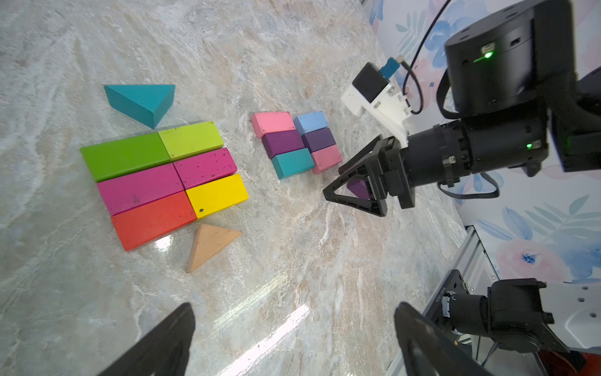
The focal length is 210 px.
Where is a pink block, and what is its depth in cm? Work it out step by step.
Pixel: (138, 188)
Endpoints: (135, 172), (146, 203)
Span in the image = sqrt((146 - 135)^2 + (203 - 172)^2) = 33 px
Physical span ≈ 2.8 cm
Depth = focal length * physical span / span in the image = 210 * 2.8 / 33 = 17.8 cm
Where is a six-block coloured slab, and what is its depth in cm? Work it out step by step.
Pixel: (147, 222)
Endpoints: (147, 203), (161, 236)
Span in the image = sqrt((161 - 147)^2 + (236 - 203)^2) = 36 px
Physical span ≈ 3.0 cm
Depth = focal length * physical span / span in the image = 210 * 3.0 / 36 = 17.5 cm
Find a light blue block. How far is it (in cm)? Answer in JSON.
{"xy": [145, 102], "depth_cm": 20.0}
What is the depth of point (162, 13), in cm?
26.8
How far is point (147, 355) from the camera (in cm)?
6.6
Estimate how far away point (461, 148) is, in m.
0.208
